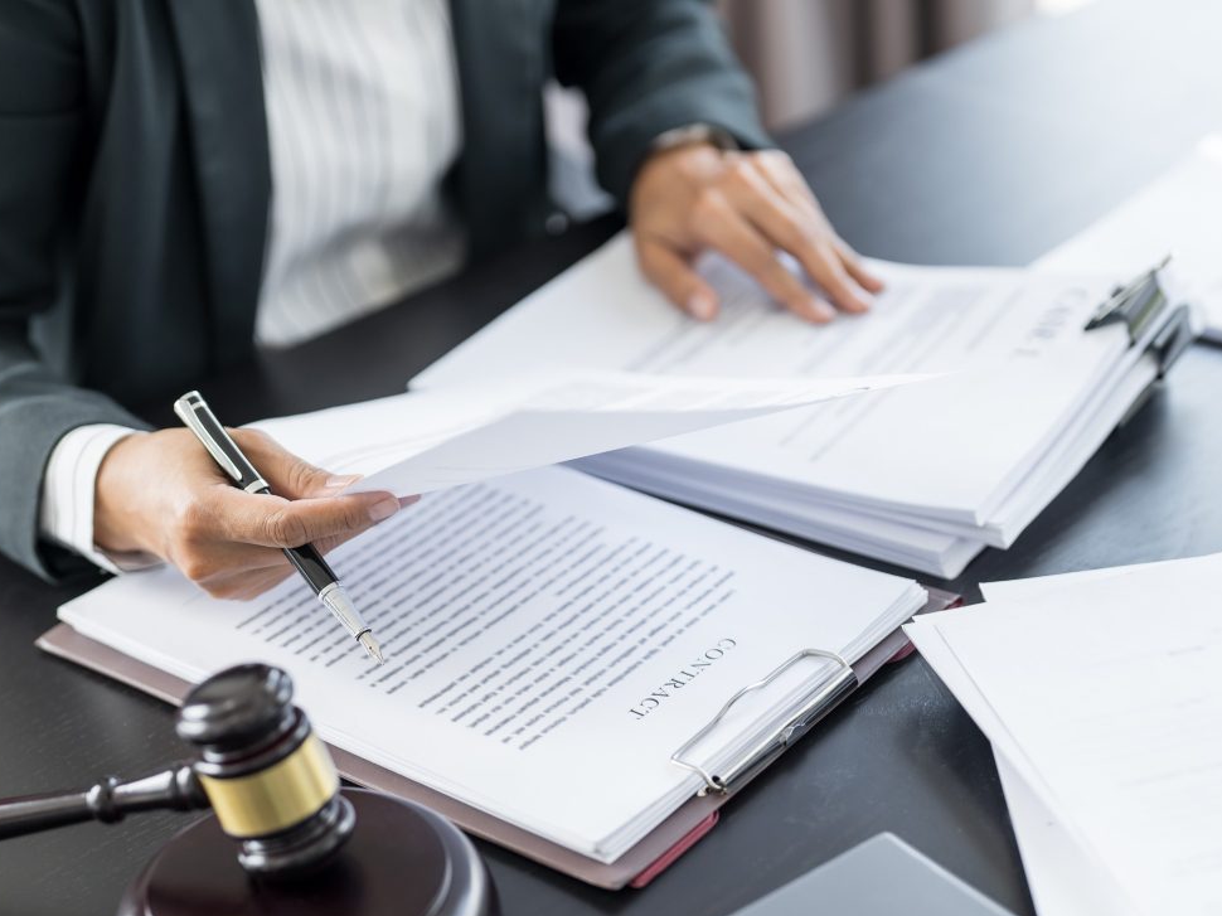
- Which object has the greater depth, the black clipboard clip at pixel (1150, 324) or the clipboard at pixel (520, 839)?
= black clipboard clip
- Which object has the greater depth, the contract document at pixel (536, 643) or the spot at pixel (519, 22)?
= spot at pixel (519, 22)
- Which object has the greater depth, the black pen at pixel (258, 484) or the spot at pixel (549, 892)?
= black pen at pixel (258, 484)
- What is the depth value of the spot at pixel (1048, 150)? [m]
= 1.251
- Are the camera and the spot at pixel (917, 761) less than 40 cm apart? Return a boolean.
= False
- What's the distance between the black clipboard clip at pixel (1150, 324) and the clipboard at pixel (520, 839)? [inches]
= 14.7
